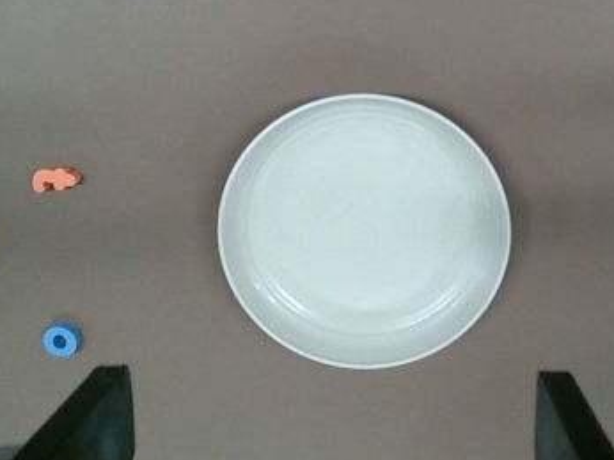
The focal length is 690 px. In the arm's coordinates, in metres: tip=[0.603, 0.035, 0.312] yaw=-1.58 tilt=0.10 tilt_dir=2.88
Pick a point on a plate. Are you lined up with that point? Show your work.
Plate: pixel (364, 230)
Going straight down, the gripper lands at: (376, 129)
Gap right in the image ≈ -0.009 m
Gap up in the image ≈ -0.073 m
Image right, in the arm's axes = (cos(yaw), sin(yaw)) = (cos(-1.58), sin(-1.58)) = (-0.009, -1.000)
Image up, in the arm's axes = (-sin(yaw), cos(yaw)) = (1.000, -0.009)
Move = gap right × image right + gap up × image up = -0.009 × (-0.009, -1.000) + (-0.073) × (1.000, -0.009) = (-0.073, 0.010) m
Target = tip + move = (0.603, 0.035) + (-0.073, 0.010) = (0.530, 0.045) m
Distance to move = √((-0.073)² + 0.010²) = 0.074 m
Lined up (within 0.02 m)? 0.074 ≥ 0.02, so no
